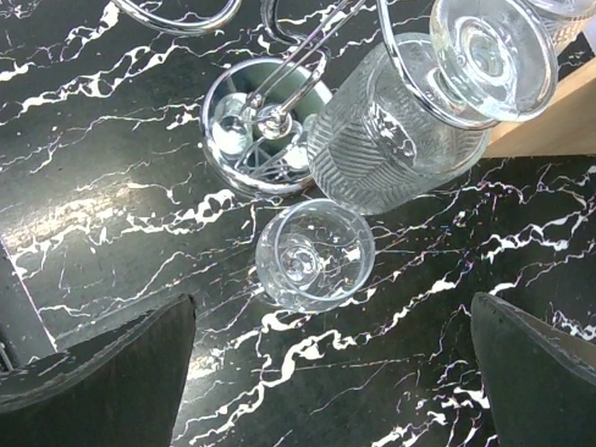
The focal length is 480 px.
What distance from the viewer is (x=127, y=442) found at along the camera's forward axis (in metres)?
0.10

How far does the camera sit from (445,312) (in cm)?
49.9

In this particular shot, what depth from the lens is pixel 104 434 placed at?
92 millimetres

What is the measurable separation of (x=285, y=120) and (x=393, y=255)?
0.586 ft

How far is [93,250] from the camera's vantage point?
45.6cm

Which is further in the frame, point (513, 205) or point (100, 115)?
point (513, 205)

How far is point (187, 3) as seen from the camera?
1.692ft

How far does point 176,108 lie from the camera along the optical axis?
0.49 m

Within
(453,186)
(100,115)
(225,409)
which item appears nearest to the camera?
(225,409)

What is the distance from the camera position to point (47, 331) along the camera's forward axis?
0.44 meters

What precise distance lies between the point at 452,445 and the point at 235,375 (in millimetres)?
236

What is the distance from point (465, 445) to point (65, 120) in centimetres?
51.3

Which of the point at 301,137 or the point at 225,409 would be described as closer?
the point at 225,409

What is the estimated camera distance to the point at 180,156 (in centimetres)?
48.5

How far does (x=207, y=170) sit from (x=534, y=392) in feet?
1.40

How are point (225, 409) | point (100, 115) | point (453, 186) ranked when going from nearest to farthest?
point (225, 409) → point (100, 115) → point (453, 186)

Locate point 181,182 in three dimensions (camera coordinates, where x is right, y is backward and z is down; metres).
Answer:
(-0.113, -0.481, -0.040)

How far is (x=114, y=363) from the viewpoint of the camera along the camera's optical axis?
9.7cm

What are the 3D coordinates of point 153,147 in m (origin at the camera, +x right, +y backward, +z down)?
(-0.140, -0.483, -0.074)

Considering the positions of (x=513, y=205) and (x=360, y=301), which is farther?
(x=513, y=205)

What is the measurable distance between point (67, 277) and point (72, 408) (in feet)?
1.32

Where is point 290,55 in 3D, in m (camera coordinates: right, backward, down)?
(-0.008, -0.519, -0.178)

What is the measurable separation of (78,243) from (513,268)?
45.1cm
